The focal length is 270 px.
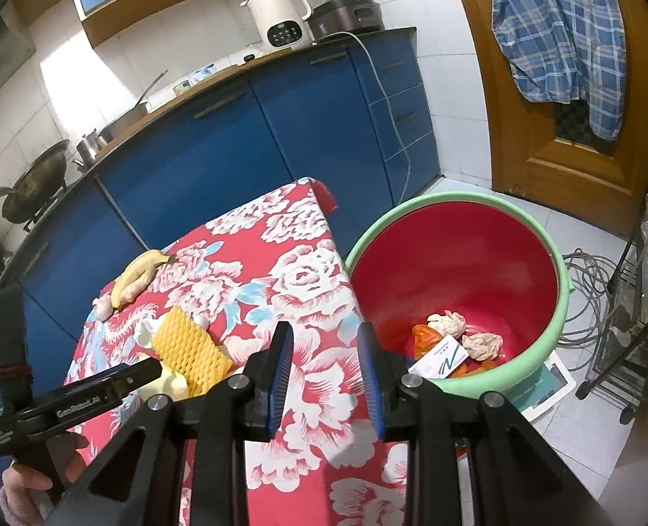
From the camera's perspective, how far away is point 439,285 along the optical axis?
405 mm

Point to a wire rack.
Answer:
(636, 277)

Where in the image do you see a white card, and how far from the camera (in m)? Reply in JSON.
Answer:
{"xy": [444, 359], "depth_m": 0.362}

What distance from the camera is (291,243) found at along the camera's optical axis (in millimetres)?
337

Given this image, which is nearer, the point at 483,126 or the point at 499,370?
the point at 499,370

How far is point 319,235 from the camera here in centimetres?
32.8

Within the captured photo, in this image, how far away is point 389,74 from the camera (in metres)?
0.85

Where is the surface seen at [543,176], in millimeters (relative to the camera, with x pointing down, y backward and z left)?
(-349, -804, -893)

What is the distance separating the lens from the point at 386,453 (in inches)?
5.41

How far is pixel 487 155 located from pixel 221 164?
108.3 cm

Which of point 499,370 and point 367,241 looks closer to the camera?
point 499,370

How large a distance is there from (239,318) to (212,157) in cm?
53.4

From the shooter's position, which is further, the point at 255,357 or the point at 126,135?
the point at 126,135

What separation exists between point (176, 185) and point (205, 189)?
84mm

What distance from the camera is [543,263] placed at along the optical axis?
0.721 feet

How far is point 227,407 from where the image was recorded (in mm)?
66

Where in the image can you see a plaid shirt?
(560,32)

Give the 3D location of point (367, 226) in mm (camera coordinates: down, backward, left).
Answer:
(-146, -1092, -176)

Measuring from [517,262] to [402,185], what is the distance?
0.92m

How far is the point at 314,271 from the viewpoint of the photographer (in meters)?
0.28
